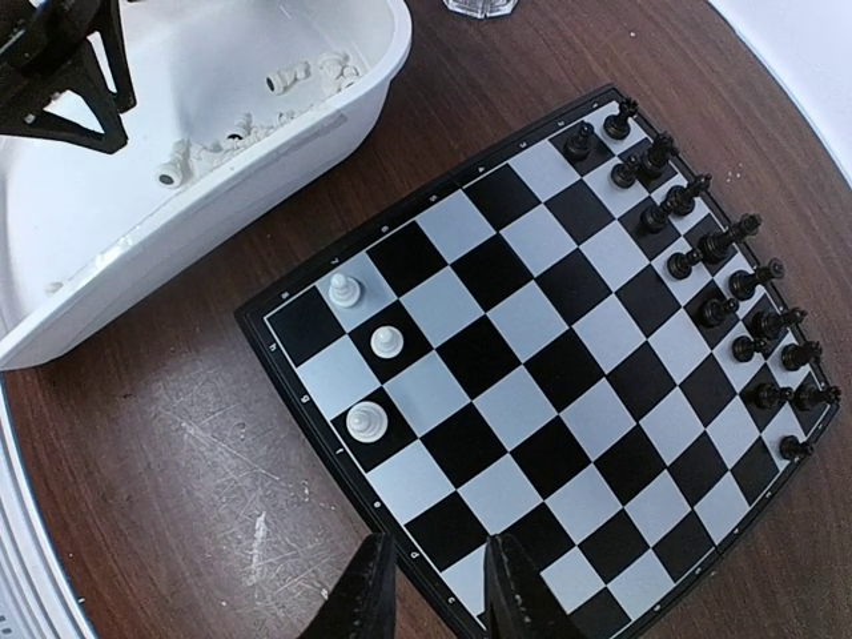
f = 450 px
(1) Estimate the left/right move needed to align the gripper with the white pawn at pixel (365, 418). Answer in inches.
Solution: 1.3 in to the left
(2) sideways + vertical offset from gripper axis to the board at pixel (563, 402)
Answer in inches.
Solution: 2.5 in to the right, 1.6 in down
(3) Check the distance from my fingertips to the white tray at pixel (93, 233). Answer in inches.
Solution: approximately 12.0 in
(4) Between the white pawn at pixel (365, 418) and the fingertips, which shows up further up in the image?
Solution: the white pawn at pixel (365, 418)
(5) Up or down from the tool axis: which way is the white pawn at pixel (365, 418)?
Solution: down
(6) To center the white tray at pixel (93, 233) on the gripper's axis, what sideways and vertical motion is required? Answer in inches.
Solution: 9.3 in to the left, 1.6 in up
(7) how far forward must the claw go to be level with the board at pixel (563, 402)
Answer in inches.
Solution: approximately 4.7 in
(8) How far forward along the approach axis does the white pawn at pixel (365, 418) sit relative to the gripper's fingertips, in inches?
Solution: approximately 4.3 in
